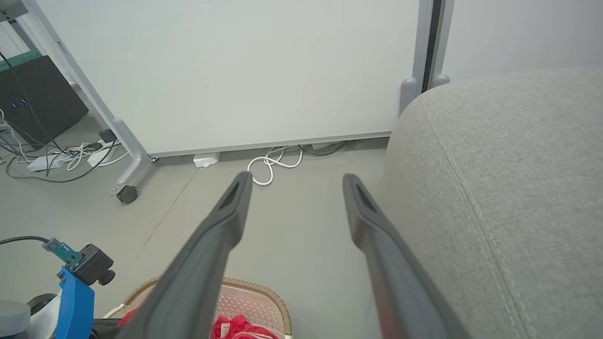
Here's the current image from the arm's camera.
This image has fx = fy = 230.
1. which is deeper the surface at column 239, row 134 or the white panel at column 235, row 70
The surface at column 239, row 134
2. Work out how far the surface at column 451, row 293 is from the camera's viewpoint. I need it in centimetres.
16.6 cm
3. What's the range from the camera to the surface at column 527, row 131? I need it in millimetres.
201 mm
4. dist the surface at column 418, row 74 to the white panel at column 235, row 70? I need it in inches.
19.1 in
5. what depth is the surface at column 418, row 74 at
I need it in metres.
0.589 m
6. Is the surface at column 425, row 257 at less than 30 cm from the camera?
Yes
